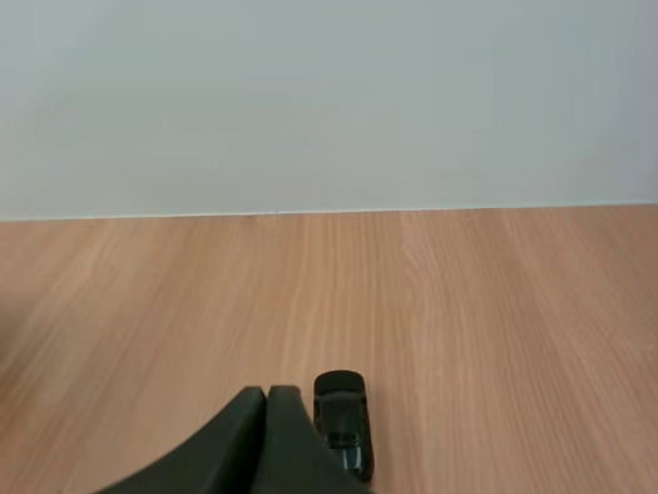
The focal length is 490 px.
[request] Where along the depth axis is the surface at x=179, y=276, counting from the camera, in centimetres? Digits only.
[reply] 36.5
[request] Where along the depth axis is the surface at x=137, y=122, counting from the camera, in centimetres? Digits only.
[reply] 39.2
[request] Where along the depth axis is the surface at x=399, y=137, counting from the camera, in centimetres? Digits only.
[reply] 38.6
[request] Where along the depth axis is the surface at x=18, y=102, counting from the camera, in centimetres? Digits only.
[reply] 38.8
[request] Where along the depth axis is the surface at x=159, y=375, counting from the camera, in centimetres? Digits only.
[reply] 28.5
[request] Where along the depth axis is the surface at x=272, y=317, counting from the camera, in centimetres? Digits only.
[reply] 32.1
